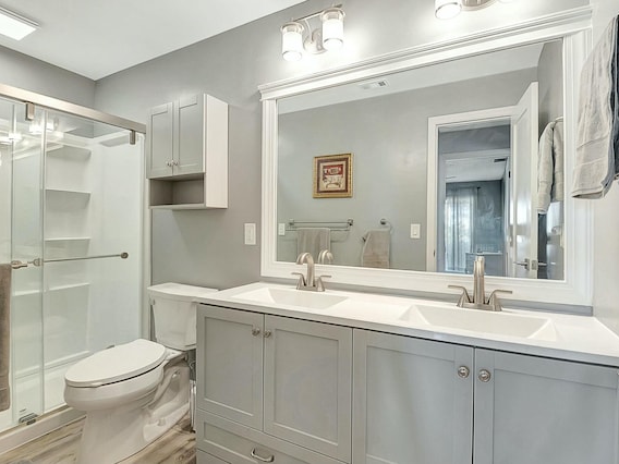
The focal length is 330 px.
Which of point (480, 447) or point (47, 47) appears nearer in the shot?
point (480, 447)

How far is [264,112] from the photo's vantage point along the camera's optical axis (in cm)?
202

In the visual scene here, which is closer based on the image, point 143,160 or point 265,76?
point 265,76

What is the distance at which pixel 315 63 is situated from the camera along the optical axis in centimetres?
187

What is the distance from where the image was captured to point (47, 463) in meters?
1.71

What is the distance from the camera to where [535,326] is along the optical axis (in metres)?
1.22

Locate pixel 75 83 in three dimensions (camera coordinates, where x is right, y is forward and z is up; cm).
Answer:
(-200, 283, 127)

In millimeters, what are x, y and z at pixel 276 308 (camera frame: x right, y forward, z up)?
(-138, 1371, -320)

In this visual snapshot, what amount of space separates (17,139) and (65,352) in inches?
56.1

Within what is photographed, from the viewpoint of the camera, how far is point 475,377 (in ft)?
3.32

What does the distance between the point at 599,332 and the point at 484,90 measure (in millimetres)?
1065

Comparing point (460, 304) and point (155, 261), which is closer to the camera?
point (460, 304)

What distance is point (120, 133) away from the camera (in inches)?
96.9

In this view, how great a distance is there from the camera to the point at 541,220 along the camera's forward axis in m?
1.38

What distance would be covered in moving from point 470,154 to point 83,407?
2.16 m

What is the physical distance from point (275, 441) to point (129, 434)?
933 mm

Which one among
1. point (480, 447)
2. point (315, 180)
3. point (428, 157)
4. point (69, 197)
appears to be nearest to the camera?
point (480, 447)

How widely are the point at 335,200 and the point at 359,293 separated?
0.53 metres

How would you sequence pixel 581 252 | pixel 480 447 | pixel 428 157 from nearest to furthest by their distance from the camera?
pixel 480 447
pixel 581 252
pixel 428 157

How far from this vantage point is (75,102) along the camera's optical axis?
9.30 feet

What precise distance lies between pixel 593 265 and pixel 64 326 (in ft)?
10.1

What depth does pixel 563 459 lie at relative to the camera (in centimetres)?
92

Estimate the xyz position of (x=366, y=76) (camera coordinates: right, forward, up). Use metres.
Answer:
(0.30, 1.72, 0.81)
